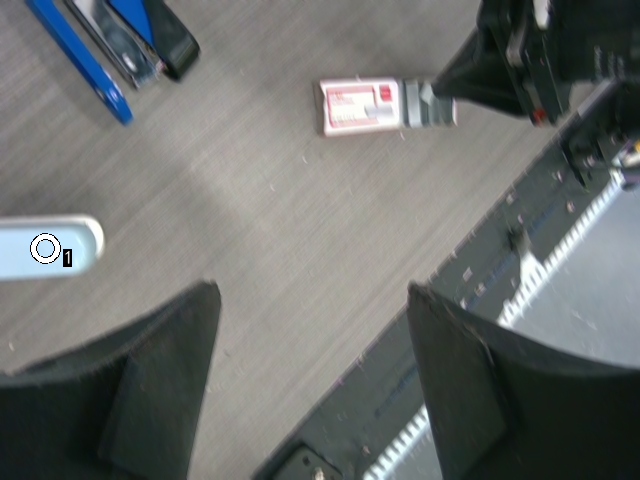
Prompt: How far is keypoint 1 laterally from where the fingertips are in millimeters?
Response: Left 144 millimeters.

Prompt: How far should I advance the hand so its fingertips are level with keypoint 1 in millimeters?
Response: About 50 millimeters.

